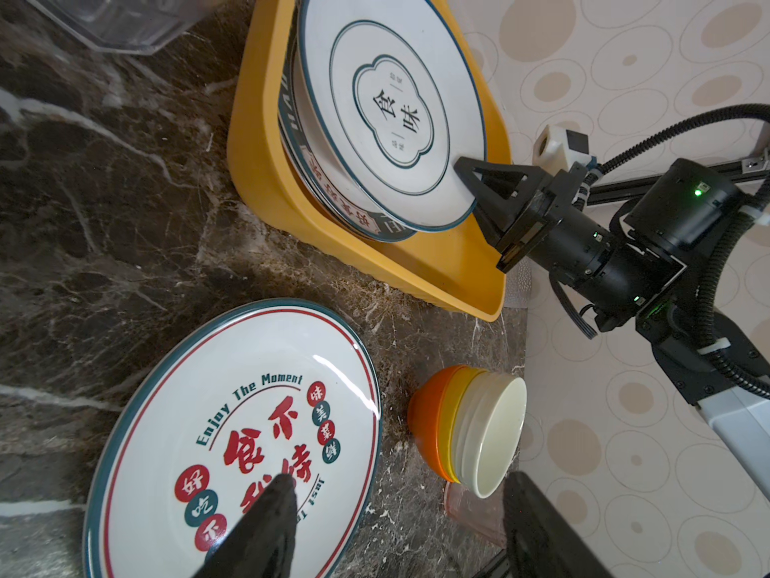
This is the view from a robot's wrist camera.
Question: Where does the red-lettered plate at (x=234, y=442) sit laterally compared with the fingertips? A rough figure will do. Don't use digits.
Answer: Four inches left.

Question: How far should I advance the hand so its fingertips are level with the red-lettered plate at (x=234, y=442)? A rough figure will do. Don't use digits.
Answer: Three inches.

